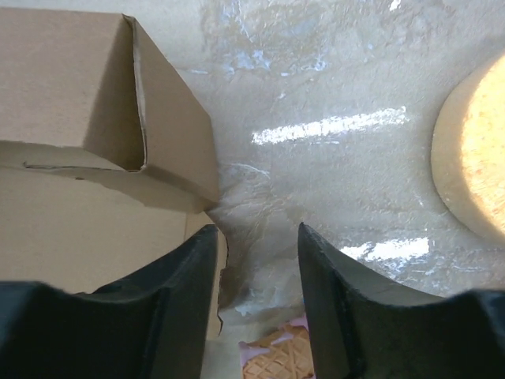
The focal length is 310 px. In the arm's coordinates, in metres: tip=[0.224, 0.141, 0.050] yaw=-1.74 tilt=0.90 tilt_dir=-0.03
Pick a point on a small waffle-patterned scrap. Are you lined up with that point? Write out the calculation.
Small waffle-patterned scrap: at (276, 359)
Going straight down, the gripper lands at: (267, 224)
Error right in the picture: about 0.009 m
Error up in the picture: about -0.066 m
Picture right, in the arm's axes = (cos(yaw), sin(yaw)) = (cos(-1.74), sin(-1.74)) = (-0.168, -0.986)
Picture up, in the arm's axes = (-sin(yaw), cos(yaw)) = (0.986, -0.168)
Move = error right * picture right + error up * picture up = 0.009 * (-0.168, -0.986) + (-0.066) * (0.986, -0.168) = (-0.067, 0.002) m
New position = tip + move = (0.224, 0.141) + (-0.067, 0.002) = (0.157, 0.143) m
Distance to move = sqrt((-0.067)^2 + 0.002^2) = 0.067 m
Lined up (within 0.02 m)? 0.067 >= 0.02, so no
